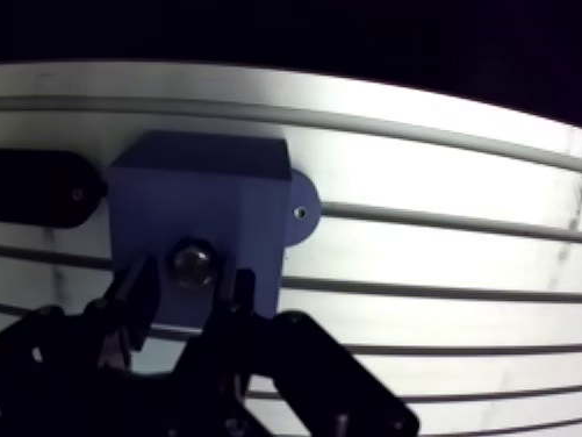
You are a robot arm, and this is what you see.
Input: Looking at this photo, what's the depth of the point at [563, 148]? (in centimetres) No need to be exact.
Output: 24 cm, roughly.
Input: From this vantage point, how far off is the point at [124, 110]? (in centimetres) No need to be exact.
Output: About 23 cm from the camera.
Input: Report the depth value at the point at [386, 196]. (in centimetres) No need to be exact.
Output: Close to 25 cm.
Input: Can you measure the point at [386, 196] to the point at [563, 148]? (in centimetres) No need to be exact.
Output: roughly 12 cm
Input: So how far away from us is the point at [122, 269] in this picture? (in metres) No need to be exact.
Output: I'd say 0.17 m.
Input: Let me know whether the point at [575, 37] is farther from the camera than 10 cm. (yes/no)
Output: yes
